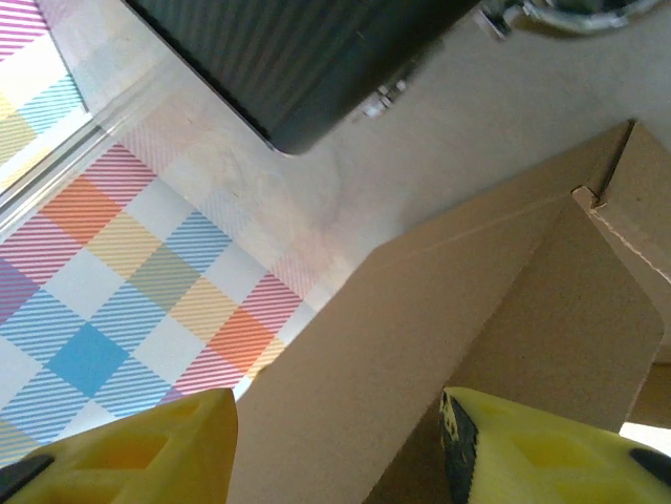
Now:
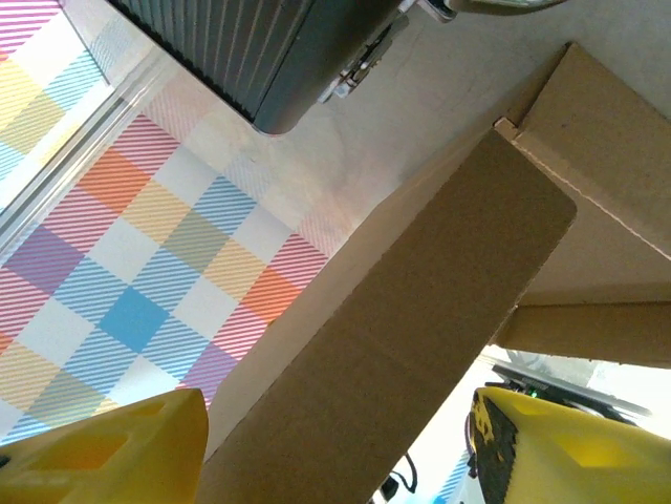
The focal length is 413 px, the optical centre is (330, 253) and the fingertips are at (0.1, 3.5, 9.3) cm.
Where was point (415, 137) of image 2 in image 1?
[423, 174]
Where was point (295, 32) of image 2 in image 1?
[358, 26]
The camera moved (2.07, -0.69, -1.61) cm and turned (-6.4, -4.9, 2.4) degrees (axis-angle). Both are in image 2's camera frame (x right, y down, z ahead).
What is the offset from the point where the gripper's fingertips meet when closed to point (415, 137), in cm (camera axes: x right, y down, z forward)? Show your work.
In image 1: (423, 174)
Lens distortion: small
Without the rotation = (423, 174) rotated by (6.4, 4.9, -2.4) degrees = (460, 118)
Disparity in x = 460 - 415 = 45 px
Pixels from centre = 460 - 330 = 130 px
Depth = (focal length * move right - pixels from centre * move ahead) / disparity = (413 * 2.07 - 130 * (-1.61)) / 45 = (854.91 - (-209.3)) / 45 = 1064.21 / 45 = 23.6 cm
Right of the camera = (x - centre x) * depth / focal length = (415 - 330) * 23.6 / 413 = 4.9 cm
Down from the camera = (y - centre y) * depth / focal length = (137 - 253) * 23.6 / 413 = -6.6 cm
From the fingertips = (right, down, depth) - fingertips = (4.9, -6.6, 23.6) - (0.1, 3.5, 9.3) = (4.8, -10.1, 14.3) cm
Between the fingers? no
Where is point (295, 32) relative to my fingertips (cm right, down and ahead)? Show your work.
In image 1: (358, 26)
Lens distortion: small
Without the rotation = (358, 26) rotated by (6.4, 4.9, -2.4) degrees = (386, -43)
Disparity in x = 386 - 295 = 91 px
Pixels from centre = 386 - 330 = 56 px
Depth = (focal length * move right - pixels from centre * move ahead) / disparity = (413 * 2.07 - 56 * (-1.61)) / 91 = (854.91 - (-90.16)) / 91 = 945.07 / 91 = 10.4 cm
Right of the camera = (x - centre x) * depth / focal length = (295 - 330) * 10.4 / 413 = -0.9 cm
Down from the camera = (y - centre y) * depth / focal length = (32 - 253) * 10.4 / 413 = -5.6 cm
From the fingertips = (right, down, depth) - fingertips = (-0.9, -5.6, 10.4) - (0.1, 3.5, 9.3) = (-1.0, -9.1, 1.1) cm
Between the fingers? no
